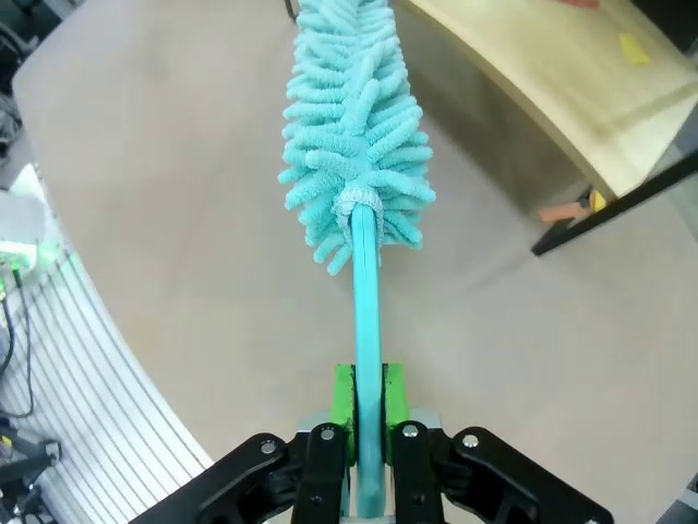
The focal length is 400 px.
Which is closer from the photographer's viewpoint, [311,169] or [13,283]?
[311,169]

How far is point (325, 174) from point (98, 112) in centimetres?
51.9

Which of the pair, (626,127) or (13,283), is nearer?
(626,127)

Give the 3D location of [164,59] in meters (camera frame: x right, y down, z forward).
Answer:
(-0.243, -0.301, 0.469)

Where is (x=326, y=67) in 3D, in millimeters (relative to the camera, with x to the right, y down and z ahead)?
(-4, -94, 166)

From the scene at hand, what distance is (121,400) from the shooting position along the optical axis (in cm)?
52.9

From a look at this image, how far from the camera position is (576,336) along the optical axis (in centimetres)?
33.3

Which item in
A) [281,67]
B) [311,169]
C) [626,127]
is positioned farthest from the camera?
[281,67]

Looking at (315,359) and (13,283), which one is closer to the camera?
(315,359)

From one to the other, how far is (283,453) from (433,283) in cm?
29.7

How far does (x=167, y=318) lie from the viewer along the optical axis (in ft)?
1.374

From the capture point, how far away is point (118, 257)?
44.2 cm

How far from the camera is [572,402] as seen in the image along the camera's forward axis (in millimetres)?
326

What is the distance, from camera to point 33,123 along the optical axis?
522 mm

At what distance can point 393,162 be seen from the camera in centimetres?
15.4

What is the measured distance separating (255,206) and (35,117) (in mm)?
508

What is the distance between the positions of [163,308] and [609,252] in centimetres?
48.2

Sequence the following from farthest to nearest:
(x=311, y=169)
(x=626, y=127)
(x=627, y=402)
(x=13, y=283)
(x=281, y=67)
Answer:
(x=13, y=283) → (x=281, y=67) → (x=627, y=402) → (x=626, y=127) → (x=311, y=169)

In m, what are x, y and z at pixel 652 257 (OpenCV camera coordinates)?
(0.329, -0.017, 0.321)

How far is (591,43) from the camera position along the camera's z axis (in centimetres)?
20.3

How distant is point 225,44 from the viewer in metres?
0.450

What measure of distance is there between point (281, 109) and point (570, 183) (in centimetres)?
32.2

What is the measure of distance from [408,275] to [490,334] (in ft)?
0.316
